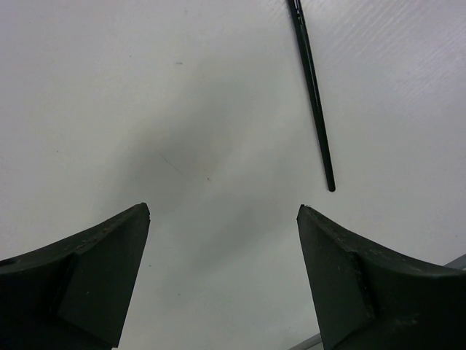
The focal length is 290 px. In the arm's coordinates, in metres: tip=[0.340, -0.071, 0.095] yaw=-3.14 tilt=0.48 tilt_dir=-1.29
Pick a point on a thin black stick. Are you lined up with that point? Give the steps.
Thin black stick: at (296, 12)
Where the gripper would land: (242, 154)
Error right in the image ~ 0.034 m
Error up in the image ~ 0.099 m
Image right, in the arm's axes = (cos(yaw), sin(yaw)) = (cos(-3.14), sin(-3.14)) = (-1.000, -0.002)
Image up, in the arm's axes = (-sin(yaw), cos(yaw)) = (0.002, -1.000)
Move = error right * image right + error up * image up = 0.034 * (-1.000, -0.002) + 0.099 * (0.002, -1.000) = (-0.034, -0.099) m
New position = tip + move = (0.340, -0.071) + (-0.034, -0.099) = (0.306, -0.170) m
Length of the move = sqrt((-0.034)**2 + (-0.099)**2) = 0.105 m
Lined up (within 0.02 m)? 0.105 >= 0.02, so no
